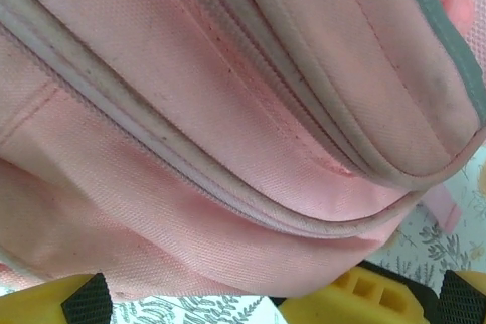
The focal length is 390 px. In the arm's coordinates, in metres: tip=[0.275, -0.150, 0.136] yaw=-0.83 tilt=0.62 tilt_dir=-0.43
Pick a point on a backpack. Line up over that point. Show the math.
Backpack: at (112, 151)
Going straight down, the gripper lands at: (137, 172)
Error right in the picture ~ -0.029 m
Error up in the picture ~ 0.033 m
Picture right, in the arm's axes = (cos(yaw), sin(yaw)) = (cos(-0.83), sin(-0.83)) = (0.675, -0.738)
Picture up, in the arm's axes = (-sin(yaw), cos(yaw)) = (0.738, 0.675)
Move = error right * picture right + error up * picture up = -0.029 * (0.675, -0.738) + 0.033 * (0.738, 0.675) = (0.005, 0.044) m
Target = tip + move = (0.275, -0.150) + (0.005, 0.044) = (0.280, -0.106) m
Distance to move = sqrt(0.005**2 + 0.044**2) = 0.044 m
Lined up already (within 0.02 m)? 0.044 >= 0.02, so no
